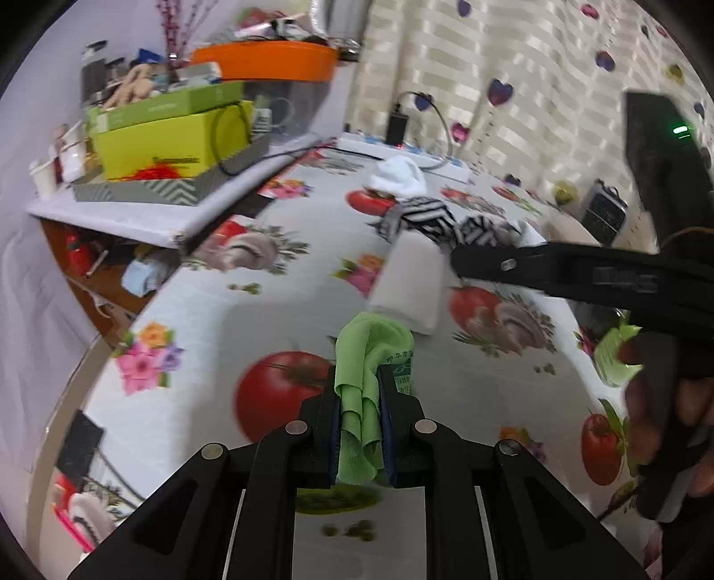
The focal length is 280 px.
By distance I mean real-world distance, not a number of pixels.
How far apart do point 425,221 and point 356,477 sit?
0.219 meters

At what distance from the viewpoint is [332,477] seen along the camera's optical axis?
0.066m

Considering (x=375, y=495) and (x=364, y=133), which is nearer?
(x=375, y=495)

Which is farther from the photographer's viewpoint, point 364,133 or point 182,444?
point 364,133

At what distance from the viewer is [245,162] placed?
1.115 ft

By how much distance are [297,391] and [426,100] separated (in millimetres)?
592

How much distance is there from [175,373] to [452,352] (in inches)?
7.10

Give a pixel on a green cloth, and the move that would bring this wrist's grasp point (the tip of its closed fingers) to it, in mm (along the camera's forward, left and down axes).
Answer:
[358,392], offset (-34, -1, -2)

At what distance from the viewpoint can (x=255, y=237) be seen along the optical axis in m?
0.233

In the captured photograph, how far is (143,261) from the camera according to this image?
472mm

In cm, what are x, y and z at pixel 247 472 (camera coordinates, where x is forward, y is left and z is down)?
(6.3, 3.1, 4.8)

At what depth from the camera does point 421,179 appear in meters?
0.318

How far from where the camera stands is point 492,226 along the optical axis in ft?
0.832

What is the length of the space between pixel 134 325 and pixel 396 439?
7.28 inches

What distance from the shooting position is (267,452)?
66mm

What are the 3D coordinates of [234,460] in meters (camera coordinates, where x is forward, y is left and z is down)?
(0.066, 0.036, 0.047)

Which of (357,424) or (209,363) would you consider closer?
(357,424)

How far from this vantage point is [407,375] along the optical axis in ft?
0.438
